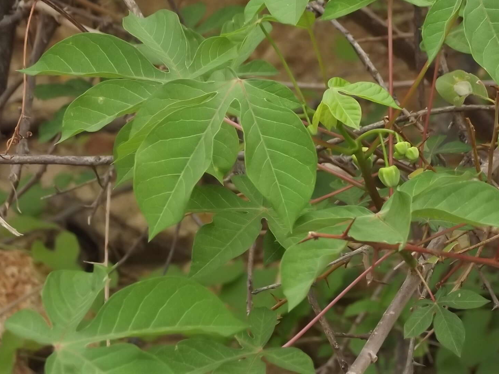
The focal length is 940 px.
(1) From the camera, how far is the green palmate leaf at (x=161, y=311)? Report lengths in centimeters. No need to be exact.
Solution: The camera is 47 centimeters from the green palmate leaf at (x=161, y=311).
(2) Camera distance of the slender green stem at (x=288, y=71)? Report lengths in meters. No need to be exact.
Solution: 0.53 meters, roughly.
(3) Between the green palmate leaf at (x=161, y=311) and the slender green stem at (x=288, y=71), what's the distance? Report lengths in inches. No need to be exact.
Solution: Approximately 6 inches.
